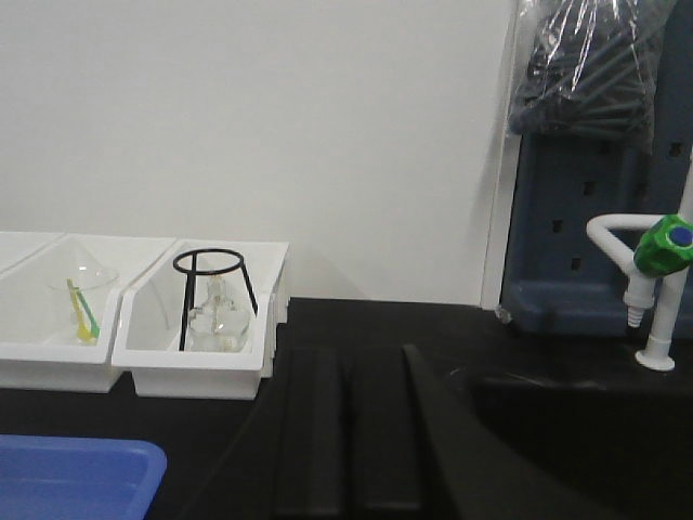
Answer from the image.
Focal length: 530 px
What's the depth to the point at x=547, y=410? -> 0.626 metres from the camera.
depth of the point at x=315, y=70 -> Maybe 0.725 metres.
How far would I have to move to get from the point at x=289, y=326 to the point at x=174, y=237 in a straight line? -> They're about 0.229 metres apart.
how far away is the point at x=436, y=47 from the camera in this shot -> Close to 0.710 metres.
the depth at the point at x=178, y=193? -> The depth is 0.788 metres.
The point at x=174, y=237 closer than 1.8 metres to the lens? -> yep
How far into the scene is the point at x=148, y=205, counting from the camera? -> It's about 0.796 metres away.
